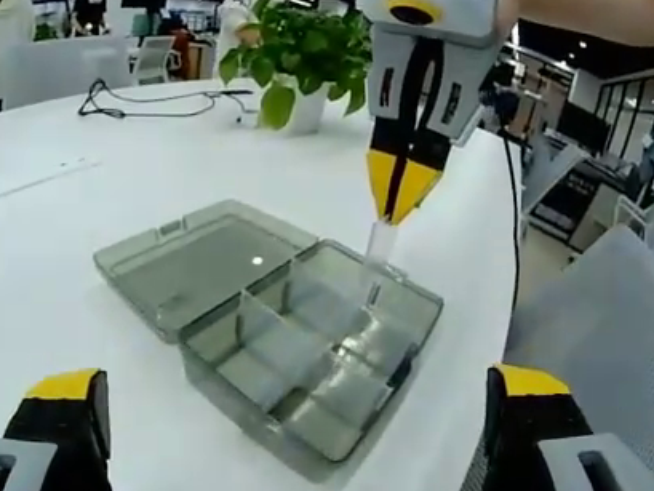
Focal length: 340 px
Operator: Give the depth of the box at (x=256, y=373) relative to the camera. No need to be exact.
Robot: The camera is 21 cm from the box at (x=256, y=373).
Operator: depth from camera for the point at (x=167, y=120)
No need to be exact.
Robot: Approximately 63 cm.
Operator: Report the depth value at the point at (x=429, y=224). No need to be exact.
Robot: Somewhere near 47 cm.
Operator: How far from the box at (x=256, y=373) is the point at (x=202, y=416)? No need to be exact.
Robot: Around 5 cm.
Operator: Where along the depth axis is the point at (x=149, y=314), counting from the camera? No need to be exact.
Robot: It's about 19 cm away.
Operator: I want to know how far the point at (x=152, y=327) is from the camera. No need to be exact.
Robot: Somewhere near 19 cm.
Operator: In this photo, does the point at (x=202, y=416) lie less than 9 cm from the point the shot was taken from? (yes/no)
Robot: No
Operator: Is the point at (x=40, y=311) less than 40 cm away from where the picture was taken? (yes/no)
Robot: Yes
